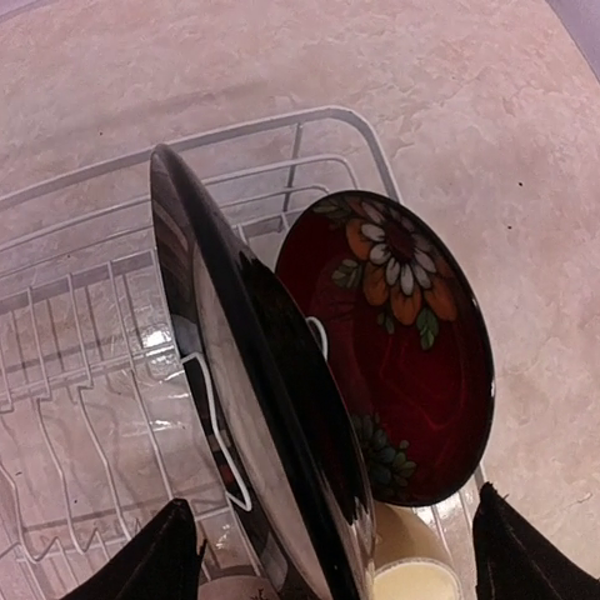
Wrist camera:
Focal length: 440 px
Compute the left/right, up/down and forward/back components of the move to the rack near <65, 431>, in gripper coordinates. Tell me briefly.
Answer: Shift 7.0in to the left, 4.1in down and 5.0in forward.
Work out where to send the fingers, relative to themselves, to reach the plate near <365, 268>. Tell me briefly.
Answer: 0.7in to the right, 0.4in up and 5.2in forward to get there.
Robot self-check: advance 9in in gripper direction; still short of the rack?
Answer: Nope.
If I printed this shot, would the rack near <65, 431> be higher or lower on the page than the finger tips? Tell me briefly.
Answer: In the shot, the rack near <65, 431> appears higher than the finger tips.
